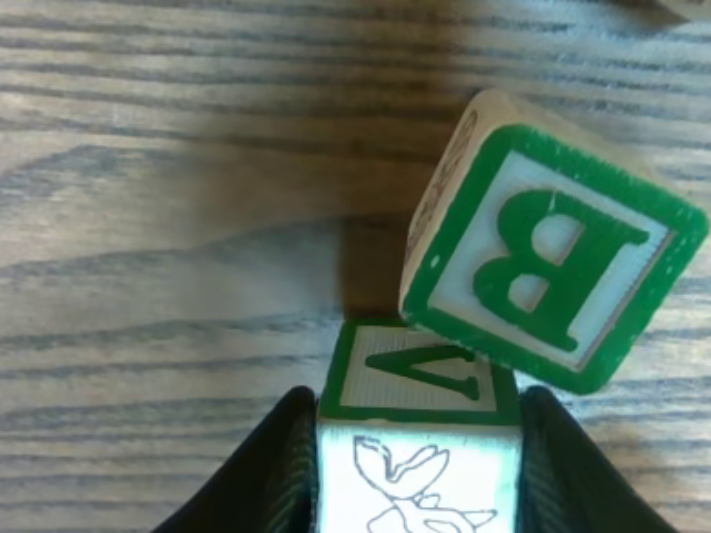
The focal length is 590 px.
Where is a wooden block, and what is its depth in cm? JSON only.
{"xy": [417, 406], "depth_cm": 8.1}
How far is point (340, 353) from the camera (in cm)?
9.4
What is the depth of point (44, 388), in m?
0.121
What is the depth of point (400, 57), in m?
0.096
